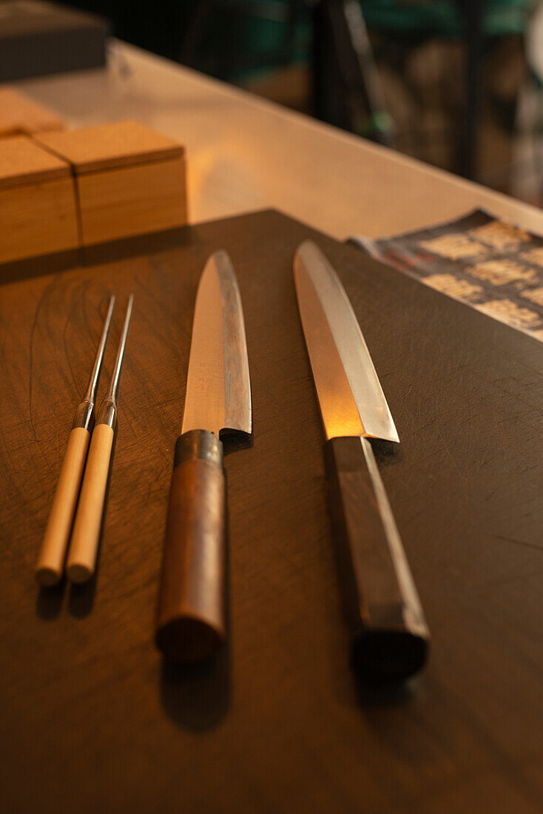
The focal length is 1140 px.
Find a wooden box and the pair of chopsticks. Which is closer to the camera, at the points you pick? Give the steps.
Wooden box: pixel (123, 178), depth: about 87.5 cm
Pair of chopsticks: pixel (92, 474), depth: about 55.5 cm
Comparison: 55.5 < 87.5
Closer: pair of chopsticks
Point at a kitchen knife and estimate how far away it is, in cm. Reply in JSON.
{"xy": [359, 478], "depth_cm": 53.3}
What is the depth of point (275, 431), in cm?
62.5
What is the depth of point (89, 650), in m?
0.495
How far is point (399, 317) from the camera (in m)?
0.751
